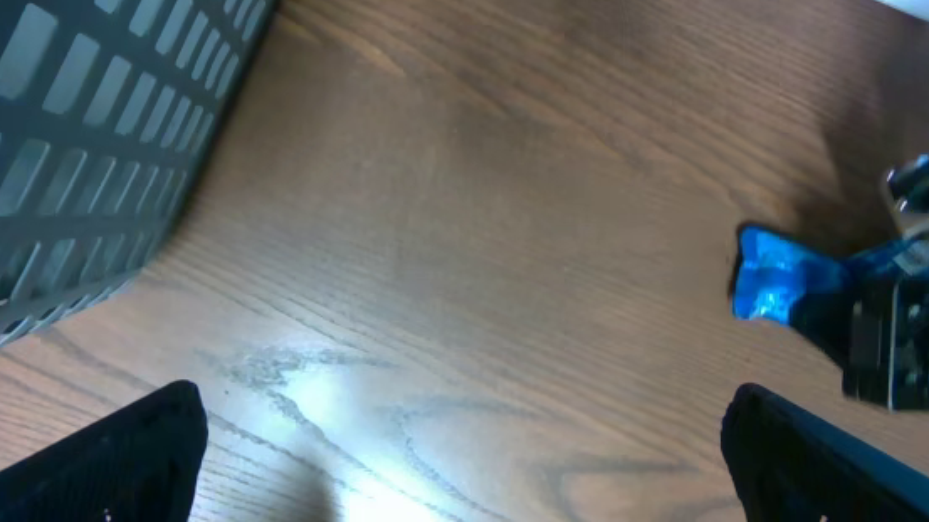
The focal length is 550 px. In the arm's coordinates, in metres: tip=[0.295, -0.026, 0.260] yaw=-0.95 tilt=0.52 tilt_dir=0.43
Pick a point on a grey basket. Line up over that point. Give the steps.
Grey basket: pixel (93, 15)
Where the gripper would land: (414, 291)
Offset right in the picture ≈ -0.110 m
Offset up in the picture ≈ 0.104 m
Picture right, in the arm's axes = (cos(yaw), sin(yaw)) = (cos(-0.95), sin(-0.95)) = (0.582, -0.813)
Picture up, in the arm's axes = (-sin(yaw), cos(yaw)) = (0.813, 0.582)
Move = offset right × picture right + offset up × picture up = -0.110 × (0.582, -0.813) + 0.104 × (0.813, 0.582) = (0.021, 0.150) m
Goal = tip + move = (0.295, -0.026) + (0.021, 0.150) = (0.316, 0.124) m
Length of the move = √(0.021² + 0.150²) = 0.151 m
Lined up to begin with (within 0.02 m)? 0.151 ≥ 0.02, so no
